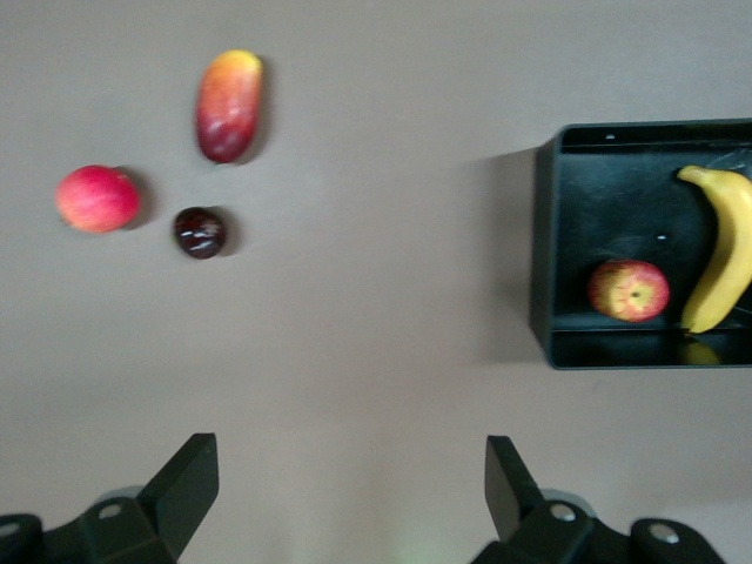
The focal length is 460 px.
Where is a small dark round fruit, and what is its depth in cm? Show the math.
Position in the image: (200, 229)
Edge pixels: (174, 220), (223, 245)
Apparent size = √((223 − 174)² + (245 − 220)²) = 55 px
Real size ≈ 6.0 cm
Depth = focal length × real size ÷ apparent size = 460 × 6.0 ÷ 55 = 50.2 cm
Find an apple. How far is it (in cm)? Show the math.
Position in the image: (628, 288)
Edge pixels: (624, 319), (632, 260)
Apparent size = √((632 − 624)² + (319 − 260)²) = 60 px
Real size ≈ 6.5 cm
Depth = focal length × real size ÷ apparent size = 460 × 6.5 ÷ 60 = 49.8 cm
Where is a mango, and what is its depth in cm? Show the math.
Position in the image: (228, 99)
Edge pixels: (219, 162), (235, 50)
Apparent size = √((235 − 219)² + (162 − 50)²) = 113 px
Real size ≈ 11.8 cm
Depth = focal length × real size ÷ apparent size = 460 × 11.8 ÷ 113 = 48.0 cm
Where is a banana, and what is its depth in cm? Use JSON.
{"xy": [724, 281], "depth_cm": 50.6}
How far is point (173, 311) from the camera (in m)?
0.583
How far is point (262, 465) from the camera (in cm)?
62.4
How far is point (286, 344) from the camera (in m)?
0.584
